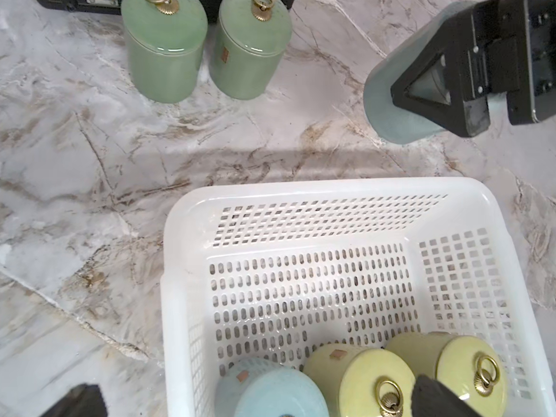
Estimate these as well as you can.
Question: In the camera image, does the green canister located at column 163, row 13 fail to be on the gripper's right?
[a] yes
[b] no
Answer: [a]

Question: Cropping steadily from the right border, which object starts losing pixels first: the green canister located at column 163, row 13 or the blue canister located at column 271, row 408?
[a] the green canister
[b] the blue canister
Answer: [b]

